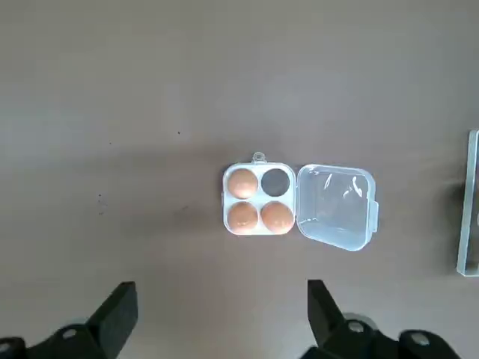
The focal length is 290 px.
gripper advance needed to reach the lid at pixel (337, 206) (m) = 0.232
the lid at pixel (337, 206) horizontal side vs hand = right
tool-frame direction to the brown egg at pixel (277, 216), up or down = down
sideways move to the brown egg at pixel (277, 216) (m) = 0.058 right
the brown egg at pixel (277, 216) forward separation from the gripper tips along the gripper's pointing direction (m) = 0.242
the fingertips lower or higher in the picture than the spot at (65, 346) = higher
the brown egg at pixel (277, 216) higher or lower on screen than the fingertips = higher
